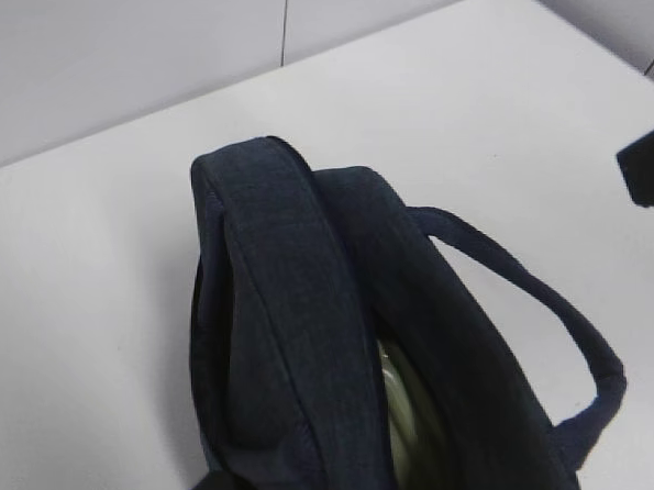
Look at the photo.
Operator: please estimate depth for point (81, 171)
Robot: Roughly 19.0 inches.
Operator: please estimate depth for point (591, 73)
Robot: Roughly 24.6 inches.
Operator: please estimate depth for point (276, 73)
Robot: Roughly 22.6 inches.
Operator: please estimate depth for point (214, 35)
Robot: Roughly 20.1 inches.
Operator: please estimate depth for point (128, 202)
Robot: Roughly 18.7 inches.
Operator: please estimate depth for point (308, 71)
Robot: Roughly 22.9 inches.
